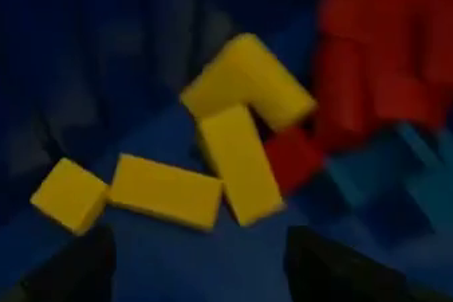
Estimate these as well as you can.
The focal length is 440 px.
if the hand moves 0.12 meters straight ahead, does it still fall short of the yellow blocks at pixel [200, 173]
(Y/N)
Y
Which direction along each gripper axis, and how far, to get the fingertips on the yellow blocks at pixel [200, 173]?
0.013 meters to the right, 0.039 meters down, 0.155 meters forward
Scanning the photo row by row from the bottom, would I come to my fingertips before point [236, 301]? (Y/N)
N
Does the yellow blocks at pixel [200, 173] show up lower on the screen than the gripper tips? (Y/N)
N
